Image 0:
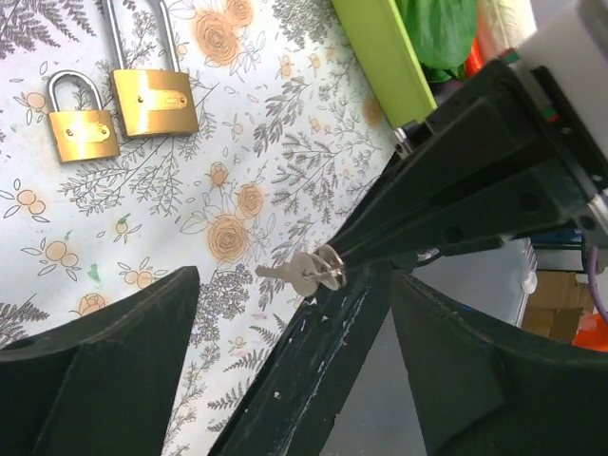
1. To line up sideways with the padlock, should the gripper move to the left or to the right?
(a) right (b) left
b
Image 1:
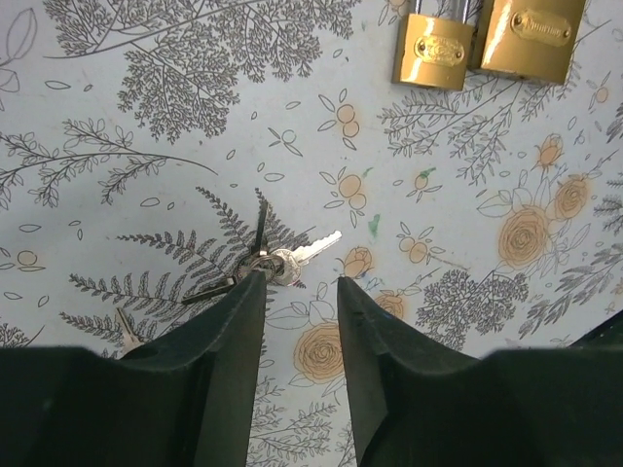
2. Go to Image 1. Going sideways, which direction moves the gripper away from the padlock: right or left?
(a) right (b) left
b
